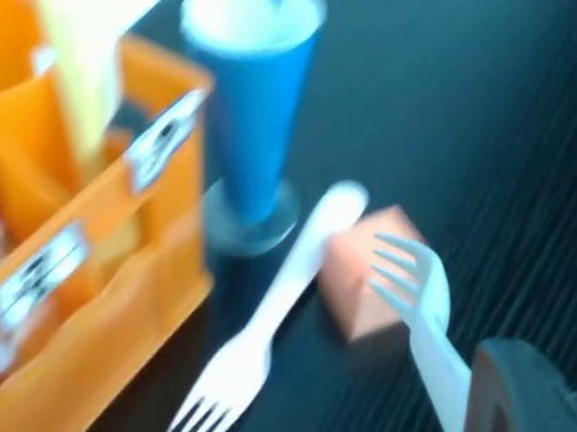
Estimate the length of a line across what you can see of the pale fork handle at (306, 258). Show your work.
Real size ≈ 2.1 cm
Endpoints: (292, 248), (319, 268)
Size in the image = √((319 − 292)² + (268 − 248)²) = 34 px
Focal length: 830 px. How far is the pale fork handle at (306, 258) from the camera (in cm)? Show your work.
Distance from the camera = focal length × real size / size in the image = 830 × 2.1 / 34 = 51.3 cm
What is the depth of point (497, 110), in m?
0.573
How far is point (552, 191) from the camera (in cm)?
51.9
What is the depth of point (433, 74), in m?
0.602
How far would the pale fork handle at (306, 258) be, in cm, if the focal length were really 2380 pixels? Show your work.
Distance from the camera = focal length × real size / size in the image = 2380 × 2.1 / 34 = 147.0 cm
